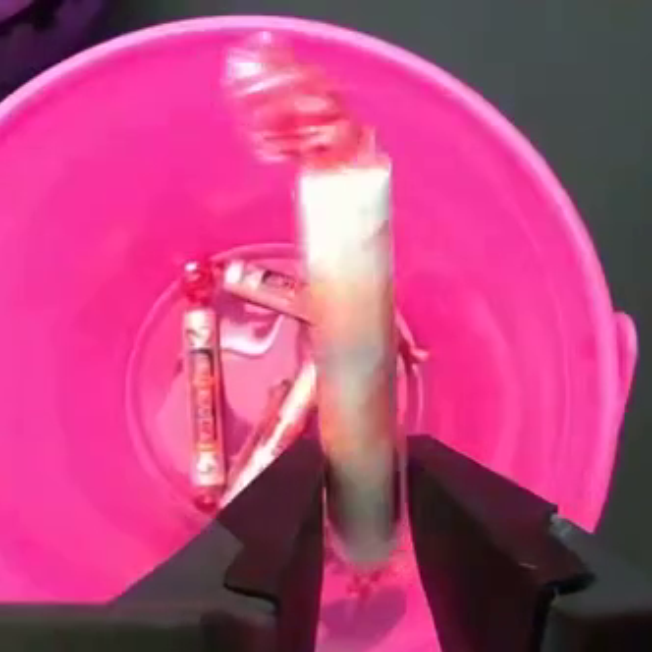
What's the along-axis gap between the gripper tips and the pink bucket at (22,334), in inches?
2.1 inches.
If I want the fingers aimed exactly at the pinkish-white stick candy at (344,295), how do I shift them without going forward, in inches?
Left by 0.1 inches, up by 1.3 inches.
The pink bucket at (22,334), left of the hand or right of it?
Left.
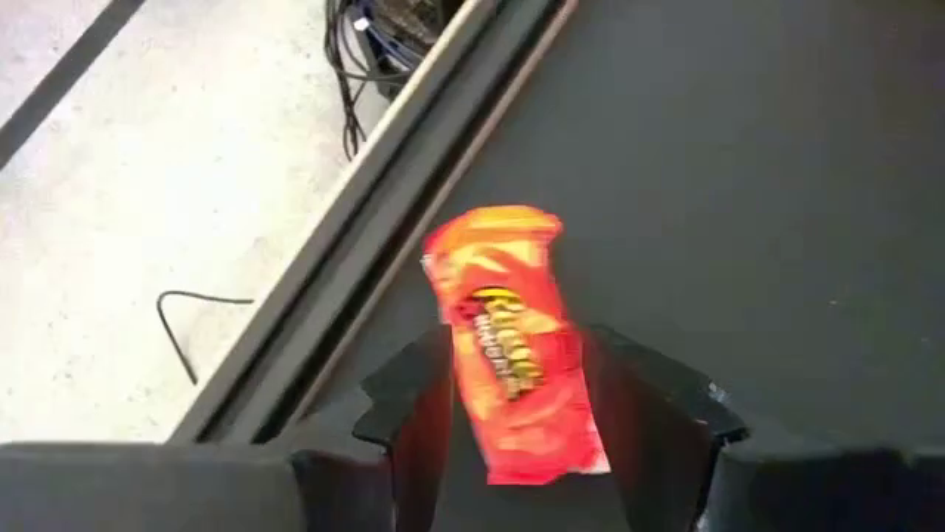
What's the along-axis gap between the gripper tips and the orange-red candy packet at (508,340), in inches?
0.4 inches.
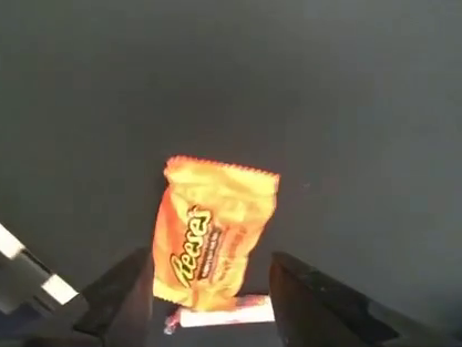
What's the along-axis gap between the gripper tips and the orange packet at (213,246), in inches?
2.4 inches.
